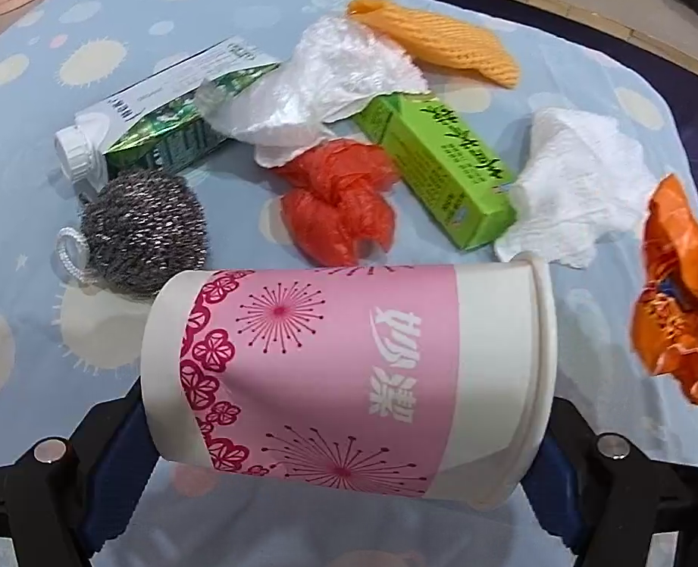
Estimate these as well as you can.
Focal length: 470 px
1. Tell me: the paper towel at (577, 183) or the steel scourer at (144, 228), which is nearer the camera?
The steel scourer
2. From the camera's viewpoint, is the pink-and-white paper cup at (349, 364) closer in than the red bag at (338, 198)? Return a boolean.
True
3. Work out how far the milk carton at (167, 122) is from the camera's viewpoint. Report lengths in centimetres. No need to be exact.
21 cm
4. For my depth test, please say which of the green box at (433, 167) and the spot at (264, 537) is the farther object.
The green box at (433, 167)
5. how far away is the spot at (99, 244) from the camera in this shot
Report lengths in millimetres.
178 mm
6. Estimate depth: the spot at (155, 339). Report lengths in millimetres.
92 mm
